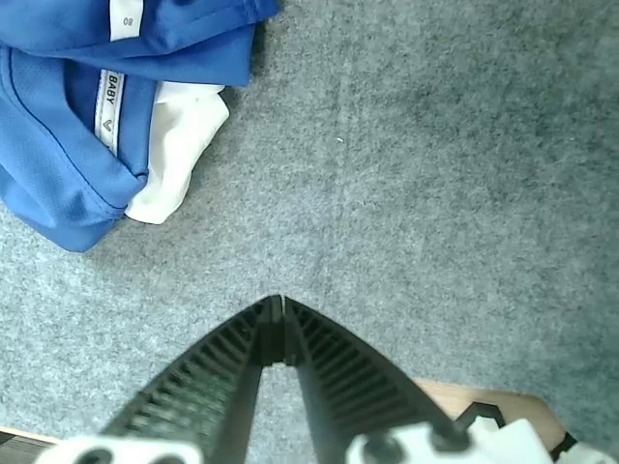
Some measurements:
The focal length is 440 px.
Depth to the white shirt located at (179, 144), please. In mm, please. No need to be exact. Answer in JSON. Answer: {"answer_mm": 221}
Depth to the spot at (191, 130), please. In mm, please. No need to be exact. Answer in JSON. Answer: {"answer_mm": 222}
Depth to the spot at (360, 353), please. In mm, please. No need to be exact. Answer in JSON. Answer: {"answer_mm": 105}
Depth to the crumpled blue shirt located at (59, 144), please. In mm, please. No need to be exact. Answer in JSON. Answer: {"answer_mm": 205}
Depth to the spot at (369, 337), please. In mm, please. No need to be exact. Answer in JSON. Answer: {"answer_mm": 248}
Depth to the spot at (18, 163), please. In mm, please. No need to be exact. Answer in JSON. Answer: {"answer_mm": 206}
